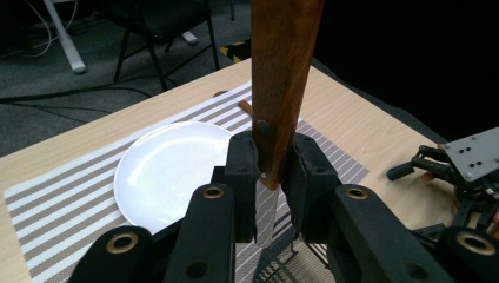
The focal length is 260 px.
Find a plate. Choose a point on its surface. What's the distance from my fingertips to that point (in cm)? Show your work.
Where the fingertips would meet: at (271, 158), depth ~ 11.4 cm
Plate: at (167, 164), depth ~ 38.9 cm
Ahead = object depth - fingertip depth = 38.9 - 11.4 = 27.5 cm
Right of the fingertips ~ -13.4 cm
Down from the fingertips ~ 2.7 cm
Distance = sqrt(ahead**2 + right**2 + down**2) = sqrt(27.5**2 + (-13.4)**2 + 2.7**2) = 30.7 cm
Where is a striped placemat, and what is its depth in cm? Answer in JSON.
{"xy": [61, 204], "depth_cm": 33.9}
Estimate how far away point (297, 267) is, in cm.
31.3
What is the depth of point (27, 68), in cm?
150.8
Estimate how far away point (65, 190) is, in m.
0.353
